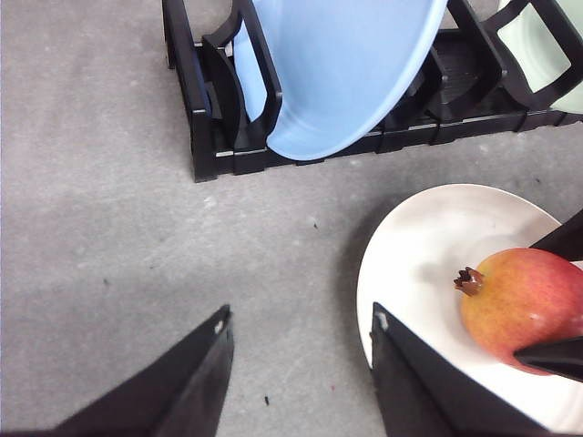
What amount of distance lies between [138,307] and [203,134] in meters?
0.117

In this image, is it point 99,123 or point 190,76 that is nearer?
point 190,76

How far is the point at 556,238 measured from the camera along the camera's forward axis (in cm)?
26.3

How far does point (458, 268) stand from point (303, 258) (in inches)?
4.84

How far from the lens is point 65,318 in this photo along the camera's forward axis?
25.2cm

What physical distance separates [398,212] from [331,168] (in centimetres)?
6.8

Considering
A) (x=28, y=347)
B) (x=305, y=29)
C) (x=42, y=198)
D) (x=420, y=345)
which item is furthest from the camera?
(x=305, y=29)

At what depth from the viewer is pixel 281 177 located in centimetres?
32.5

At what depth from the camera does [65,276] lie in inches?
10.29

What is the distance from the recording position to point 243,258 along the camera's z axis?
0.956ft

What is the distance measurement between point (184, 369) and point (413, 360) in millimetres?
50

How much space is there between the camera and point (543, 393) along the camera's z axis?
0.294m

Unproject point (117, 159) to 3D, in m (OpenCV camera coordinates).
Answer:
(-0.135, -0.042, 0.301)

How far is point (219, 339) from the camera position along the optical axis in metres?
0.102

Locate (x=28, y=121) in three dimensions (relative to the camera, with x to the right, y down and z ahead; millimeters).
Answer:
(-197, -69, 298)

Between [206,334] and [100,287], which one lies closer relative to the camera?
[206,334]

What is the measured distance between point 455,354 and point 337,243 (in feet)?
0.371

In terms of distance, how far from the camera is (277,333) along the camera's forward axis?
0.903 feet

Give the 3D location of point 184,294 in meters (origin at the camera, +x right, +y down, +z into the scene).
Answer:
(-0.078, 0.050, 0.273)

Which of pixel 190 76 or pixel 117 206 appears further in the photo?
pixel 117 206

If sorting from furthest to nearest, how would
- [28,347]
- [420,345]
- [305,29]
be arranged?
[305,29] > [28,347] > [420,345]

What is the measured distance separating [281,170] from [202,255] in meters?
0.093

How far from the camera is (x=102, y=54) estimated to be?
0.335m
